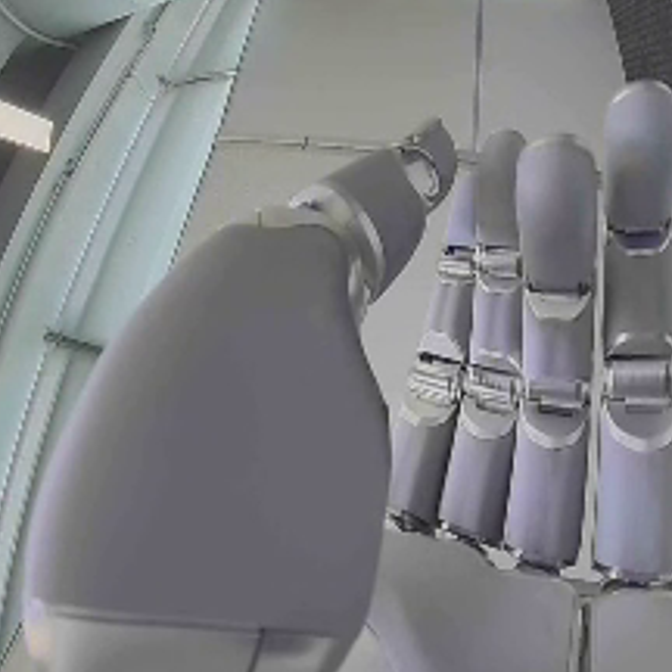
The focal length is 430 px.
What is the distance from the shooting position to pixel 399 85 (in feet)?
4.127

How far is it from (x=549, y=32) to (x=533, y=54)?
0.326ft

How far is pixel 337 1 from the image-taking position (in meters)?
1.435

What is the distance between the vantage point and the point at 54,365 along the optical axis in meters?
1.594

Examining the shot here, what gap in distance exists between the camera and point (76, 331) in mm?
1666

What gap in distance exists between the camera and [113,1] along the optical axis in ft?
4.498

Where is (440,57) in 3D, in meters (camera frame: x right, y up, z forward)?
(0.336, 0.721, 1.229)

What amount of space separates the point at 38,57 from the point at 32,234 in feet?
2.581

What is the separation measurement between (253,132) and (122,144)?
2.733 feet

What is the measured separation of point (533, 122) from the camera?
1.071m

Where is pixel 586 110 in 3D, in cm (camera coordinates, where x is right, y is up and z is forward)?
(73.2, 51.8, 103.4)

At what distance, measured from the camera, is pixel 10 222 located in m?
1.354

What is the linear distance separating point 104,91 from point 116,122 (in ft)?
0.487

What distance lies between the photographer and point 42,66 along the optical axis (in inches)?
63.65

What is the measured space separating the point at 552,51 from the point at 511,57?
13.5 cm

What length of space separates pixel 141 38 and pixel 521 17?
66.35 inches

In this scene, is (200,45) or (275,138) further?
(200,45)

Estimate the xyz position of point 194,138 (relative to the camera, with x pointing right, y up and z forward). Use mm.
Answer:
(-617, 672, 1694)

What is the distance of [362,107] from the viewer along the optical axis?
1.285 metres
